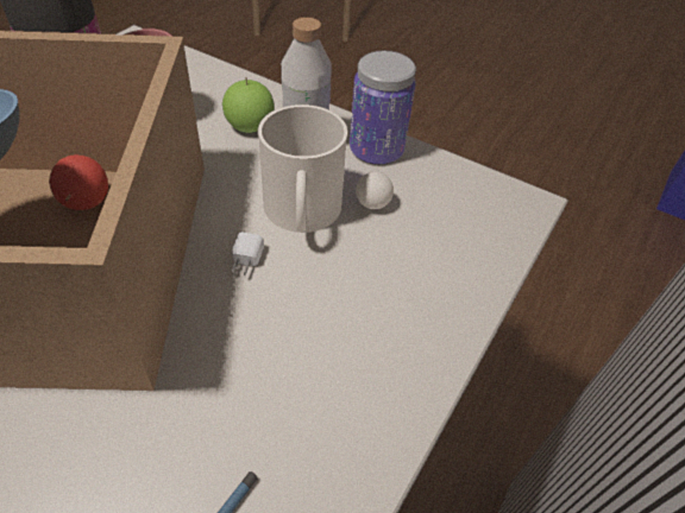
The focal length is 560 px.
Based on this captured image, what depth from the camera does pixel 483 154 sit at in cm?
192.5

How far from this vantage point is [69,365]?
1.472 ft

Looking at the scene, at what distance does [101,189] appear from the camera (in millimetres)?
597

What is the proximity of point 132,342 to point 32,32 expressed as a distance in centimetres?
34.6

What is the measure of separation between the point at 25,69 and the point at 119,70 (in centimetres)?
9.6

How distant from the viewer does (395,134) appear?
670 millimetres

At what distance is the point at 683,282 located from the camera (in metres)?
0.626

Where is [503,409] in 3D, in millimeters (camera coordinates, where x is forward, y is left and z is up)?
(1301, -368, -351)

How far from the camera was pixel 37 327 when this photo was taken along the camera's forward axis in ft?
1.337

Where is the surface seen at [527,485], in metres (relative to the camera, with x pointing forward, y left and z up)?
(0.963, -0.312, -0.388)

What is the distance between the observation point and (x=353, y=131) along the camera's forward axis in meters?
0.686

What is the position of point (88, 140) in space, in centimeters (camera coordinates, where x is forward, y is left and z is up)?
(62.9, 29.0, 13.2)

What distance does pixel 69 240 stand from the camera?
1.929ft

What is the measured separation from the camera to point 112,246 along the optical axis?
372 mm
